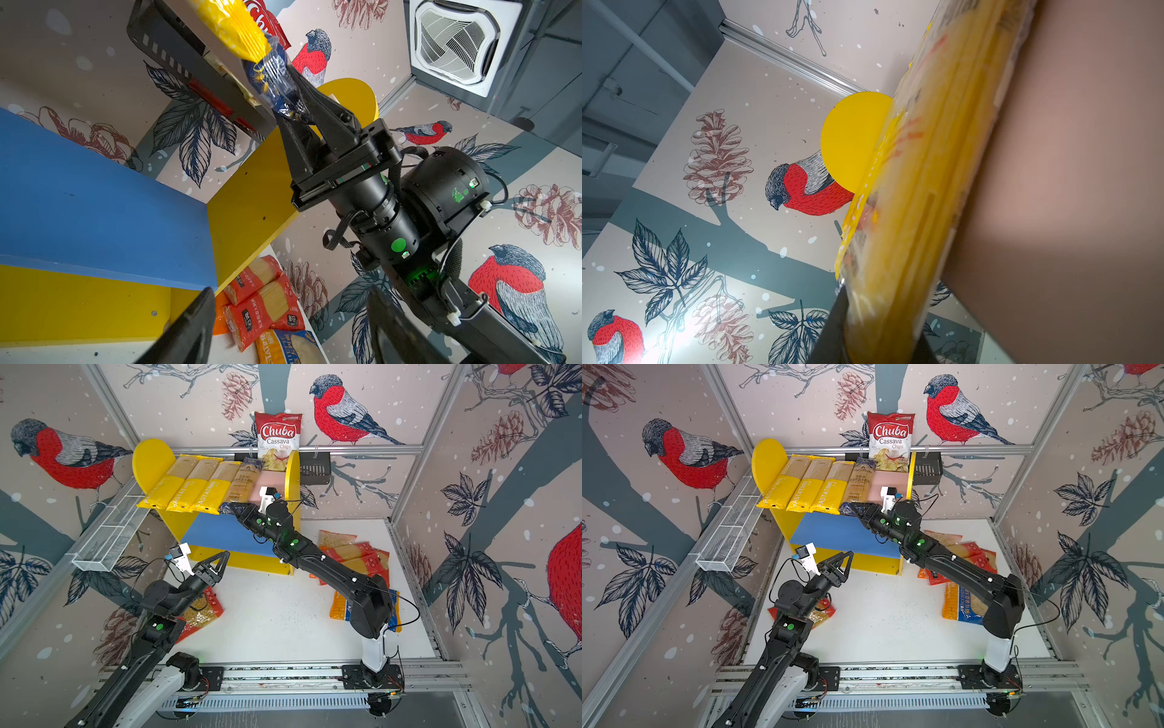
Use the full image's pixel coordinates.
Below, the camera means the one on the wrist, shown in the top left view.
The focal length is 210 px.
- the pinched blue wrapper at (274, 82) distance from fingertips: 0.121 m
